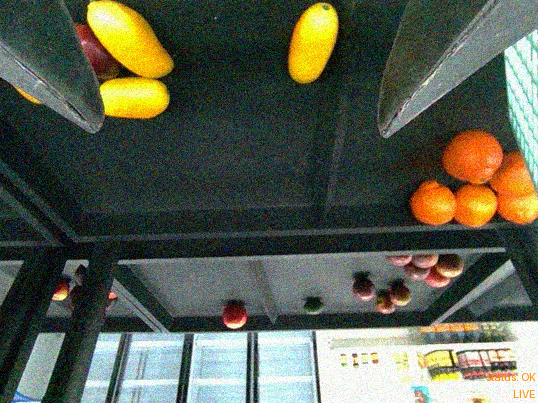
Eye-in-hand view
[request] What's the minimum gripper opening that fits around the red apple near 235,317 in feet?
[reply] About 0.3 feet.
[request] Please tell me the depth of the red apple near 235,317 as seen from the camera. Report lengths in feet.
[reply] About 4.4 feet.
